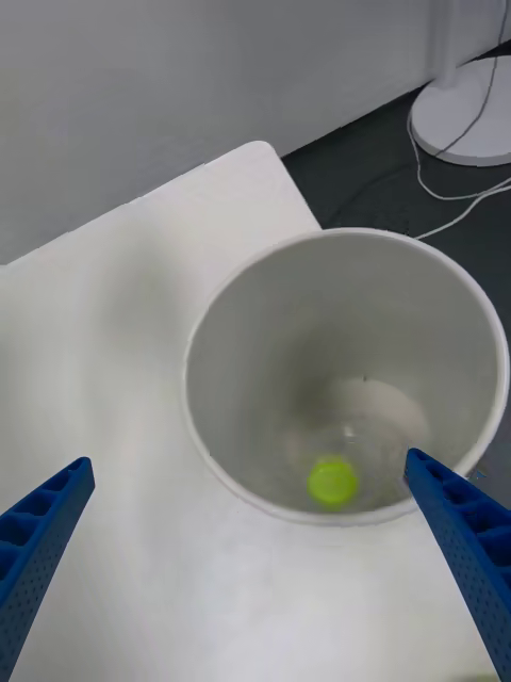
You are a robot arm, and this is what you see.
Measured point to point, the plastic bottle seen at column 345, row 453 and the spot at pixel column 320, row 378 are 87 millimeters apart.
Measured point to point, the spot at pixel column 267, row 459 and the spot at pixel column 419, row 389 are 172 millimeters apart.
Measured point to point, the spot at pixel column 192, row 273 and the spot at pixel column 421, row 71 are 1720 millimeters apart.
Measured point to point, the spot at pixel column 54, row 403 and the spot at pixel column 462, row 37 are 2091 millimeters apart.
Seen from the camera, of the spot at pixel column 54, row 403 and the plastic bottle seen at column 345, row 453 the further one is the spot at pixel column 54, row 403.
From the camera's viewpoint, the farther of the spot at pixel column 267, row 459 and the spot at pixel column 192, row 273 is the spot at pixel column 192, row 273.
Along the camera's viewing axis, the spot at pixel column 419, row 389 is 429 millimeters out.
